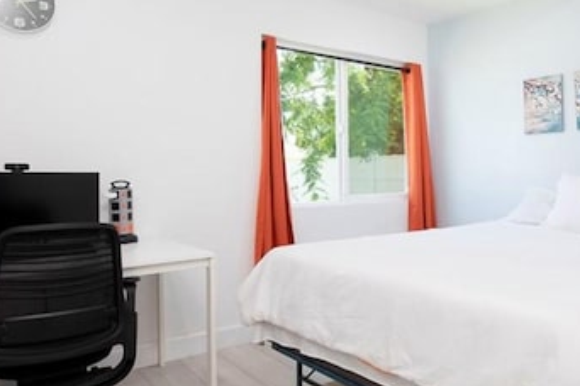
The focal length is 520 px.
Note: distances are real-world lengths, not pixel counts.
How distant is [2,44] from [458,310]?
2.61m

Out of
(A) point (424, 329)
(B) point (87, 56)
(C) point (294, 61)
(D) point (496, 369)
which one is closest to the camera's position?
(D) point (496, 369)

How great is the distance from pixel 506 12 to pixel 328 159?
1.85 m

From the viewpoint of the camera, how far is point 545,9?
3.48 meters

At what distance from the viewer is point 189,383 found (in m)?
3.00

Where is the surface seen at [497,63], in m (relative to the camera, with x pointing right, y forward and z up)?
(1.67, 3.87, 1.04)

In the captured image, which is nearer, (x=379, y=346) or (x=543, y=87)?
(x=379, y=346)

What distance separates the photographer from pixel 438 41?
4413 mm

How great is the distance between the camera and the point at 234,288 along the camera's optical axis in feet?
11.9

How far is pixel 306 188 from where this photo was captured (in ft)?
13.3

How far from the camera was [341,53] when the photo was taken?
13.3 feet

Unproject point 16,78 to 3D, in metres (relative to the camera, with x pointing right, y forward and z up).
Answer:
(-1.37, 2.92, 0.60)

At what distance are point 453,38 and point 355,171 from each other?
4.79 ft

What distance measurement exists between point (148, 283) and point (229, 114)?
1.16 meters

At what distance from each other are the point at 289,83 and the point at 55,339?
2415mm

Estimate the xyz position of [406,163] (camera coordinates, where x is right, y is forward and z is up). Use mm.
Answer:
(1050, 4512, 269)

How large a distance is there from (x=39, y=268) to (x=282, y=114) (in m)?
2.14

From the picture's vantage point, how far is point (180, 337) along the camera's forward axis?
3.42 metres

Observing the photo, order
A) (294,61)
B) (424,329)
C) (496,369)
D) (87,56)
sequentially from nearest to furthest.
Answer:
(496,369), (424,329), (87,56), (294,61)

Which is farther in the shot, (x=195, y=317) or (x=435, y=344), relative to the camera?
(x=195, y=317)

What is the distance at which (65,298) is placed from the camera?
6.98 feet

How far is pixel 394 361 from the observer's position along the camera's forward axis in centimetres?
178

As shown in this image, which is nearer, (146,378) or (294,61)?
(146,378)
